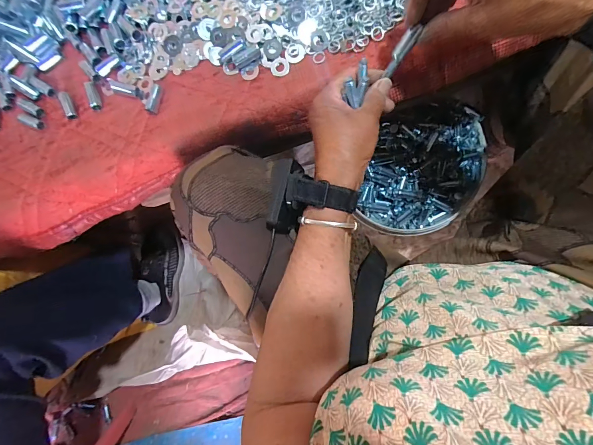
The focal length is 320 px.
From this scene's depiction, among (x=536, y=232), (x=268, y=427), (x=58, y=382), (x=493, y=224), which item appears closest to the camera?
(x=268, y=427)

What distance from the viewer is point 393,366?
254 millimetres

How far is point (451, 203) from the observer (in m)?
0.55

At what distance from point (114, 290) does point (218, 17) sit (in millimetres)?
519

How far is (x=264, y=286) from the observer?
1.131ft

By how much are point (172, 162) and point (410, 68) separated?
303mm

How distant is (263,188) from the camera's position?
1.125 feet

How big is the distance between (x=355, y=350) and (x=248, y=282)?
0.13m

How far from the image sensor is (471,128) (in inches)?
21.37

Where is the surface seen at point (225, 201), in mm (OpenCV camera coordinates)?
(-72, -21, 323)

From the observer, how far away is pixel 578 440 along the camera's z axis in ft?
0.56

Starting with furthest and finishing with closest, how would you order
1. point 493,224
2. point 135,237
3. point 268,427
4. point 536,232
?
point 135,237
point 493,224
point 536,232
point 268,427

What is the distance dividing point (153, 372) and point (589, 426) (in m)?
0.85

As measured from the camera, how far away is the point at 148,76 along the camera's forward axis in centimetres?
39.3

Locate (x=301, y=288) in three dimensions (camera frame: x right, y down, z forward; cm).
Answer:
(0.5, 6.3, 29.9)

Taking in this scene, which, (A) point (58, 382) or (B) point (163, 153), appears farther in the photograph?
(A) point (58, 382)

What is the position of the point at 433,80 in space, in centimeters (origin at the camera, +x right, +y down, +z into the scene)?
(15.3, -15.8, 35.1)

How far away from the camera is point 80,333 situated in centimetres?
51.5

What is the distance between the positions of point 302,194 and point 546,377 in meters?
0.22

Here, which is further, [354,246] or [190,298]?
[190,298]

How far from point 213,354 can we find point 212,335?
0.14 meters

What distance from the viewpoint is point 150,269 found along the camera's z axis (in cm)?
78.3

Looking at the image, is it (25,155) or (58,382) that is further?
(58,382)
